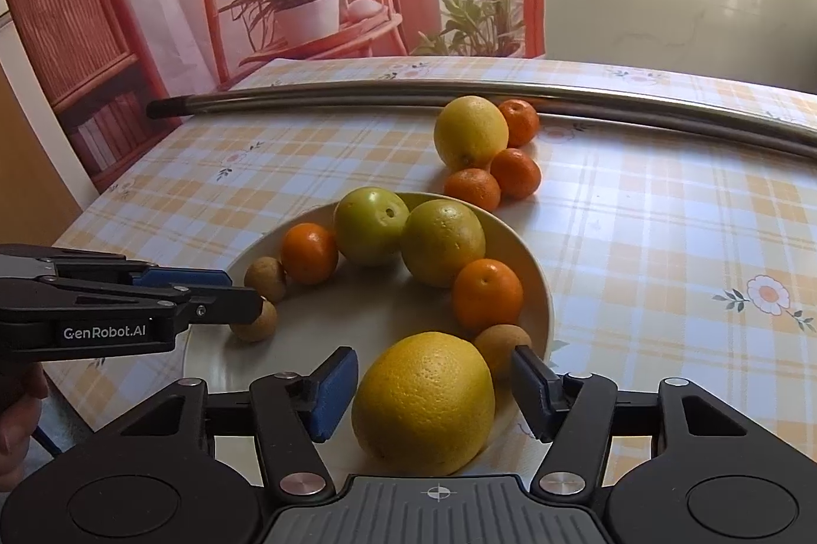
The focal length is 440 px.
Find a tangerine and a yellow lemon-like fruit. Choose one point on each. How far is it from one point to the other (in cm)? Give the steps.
Tangerine: pixel (307, 250), depth ≈ 25.0 cm
Yellow lemon-like fruit: pixel (471, 130), depth ≈ 29.7 cm
Gap in the image plane ≈ 13.0 cm
Depth gap = 29.7 − 25.0 = 4.7 cm
Straight-line distance = √(gap in the image plane² + depth gap²) = √(13.0² + 4.7²) = 13.8 cm
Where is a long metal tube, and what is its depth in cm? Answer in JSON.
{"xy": [744, 127], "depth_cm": 29.7}
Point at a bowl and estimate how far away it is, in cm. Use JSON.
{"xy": [366, 308], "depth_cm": 24.8}
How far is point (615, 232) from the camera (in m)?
0.265
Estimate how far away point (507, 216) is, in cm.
29.3
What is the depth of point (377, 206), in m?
0.249
